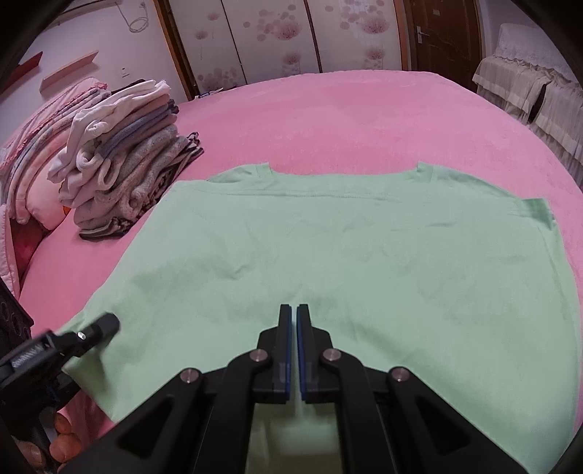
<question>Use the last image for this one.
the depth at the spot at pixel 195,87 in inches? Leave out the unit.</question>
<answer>68.1</answer>
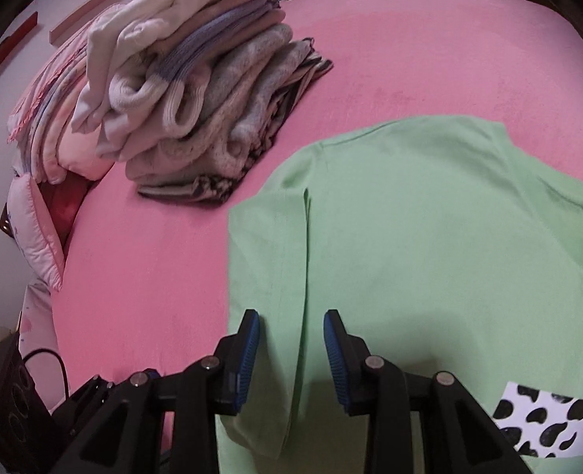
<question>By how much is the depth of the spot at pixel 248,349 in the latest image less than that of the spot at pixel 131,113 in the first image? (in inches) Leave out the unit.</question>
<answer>5.7</answer>
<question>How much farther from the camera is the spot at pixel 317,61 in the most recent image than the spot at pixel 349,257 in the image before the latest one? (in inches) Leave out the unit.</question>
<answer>3.4</answer>
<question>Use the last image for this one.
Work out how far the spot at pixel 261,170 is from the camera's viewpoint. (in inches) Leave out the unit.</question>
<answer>8.7</answer>
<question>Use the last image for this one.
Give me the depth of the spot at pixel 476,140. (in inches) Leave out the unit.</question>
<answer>4.5</answer>
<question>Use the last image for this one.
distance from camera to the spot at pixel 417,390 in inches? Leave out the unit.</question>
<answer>2.4</answer>
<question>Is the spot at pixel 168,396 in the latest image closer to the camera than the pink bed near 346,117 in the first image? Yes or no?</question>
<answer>Yes</answer>
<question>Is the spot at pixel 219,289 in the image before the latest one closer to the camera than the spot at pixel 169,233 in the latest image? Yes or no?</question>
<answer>Yes</answer>
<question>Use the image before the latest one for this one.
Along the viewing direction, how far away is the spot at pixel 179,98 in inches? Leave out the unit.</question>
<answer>66.2</answer>
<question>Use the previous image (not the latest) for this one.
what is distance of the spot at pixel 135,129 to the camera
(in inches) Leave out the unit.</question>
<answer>9.7</answer>
